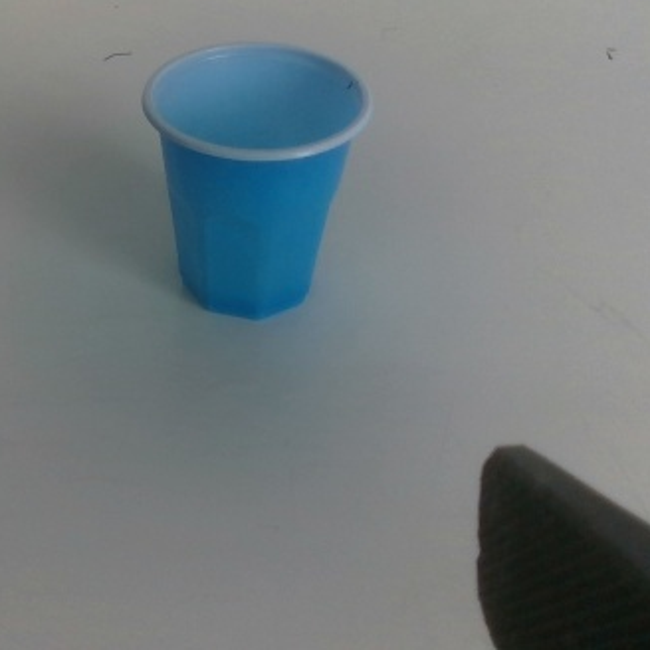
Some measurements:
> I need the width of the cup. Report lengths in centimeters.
Maybe 5.8 cm.
